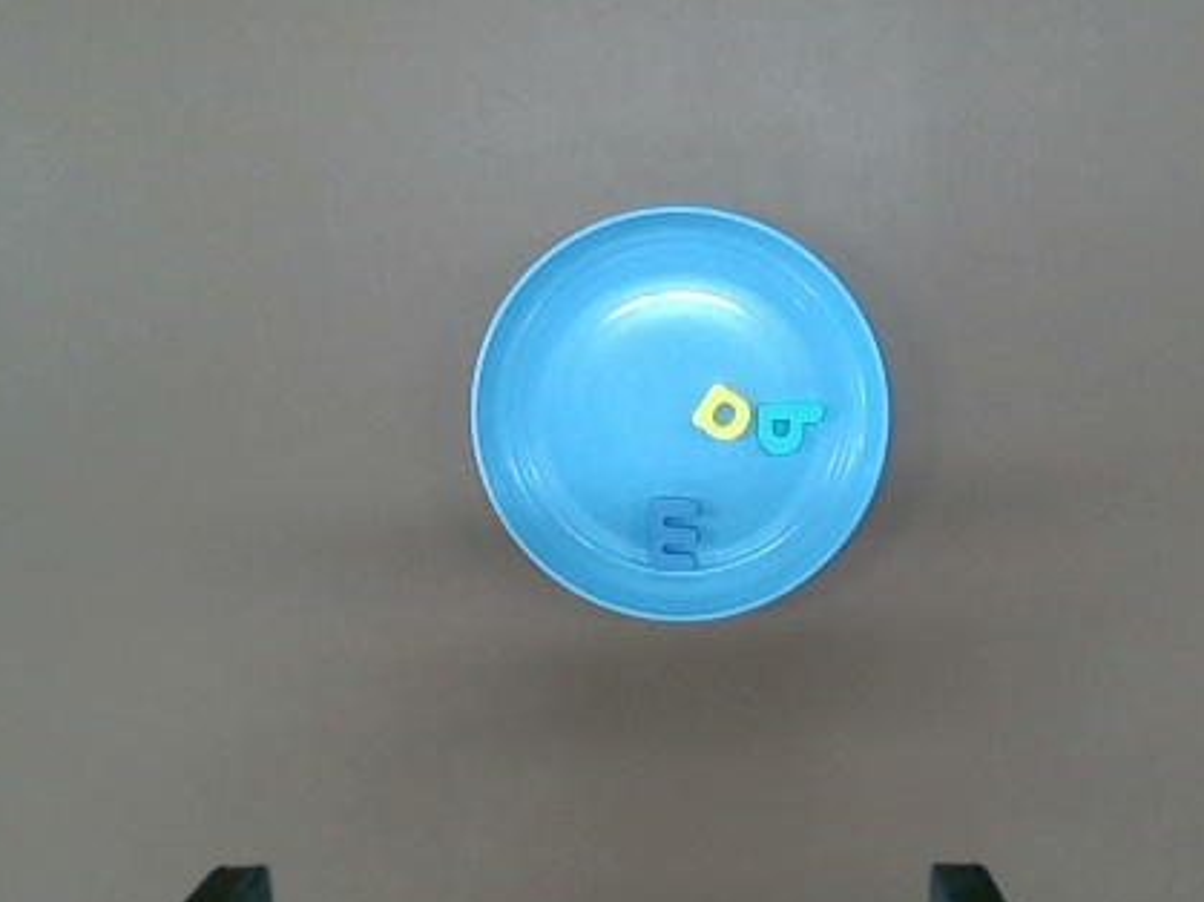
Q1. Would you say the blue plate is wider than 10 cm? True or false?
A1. true

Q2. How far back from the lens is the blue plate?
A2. 54.5 cm

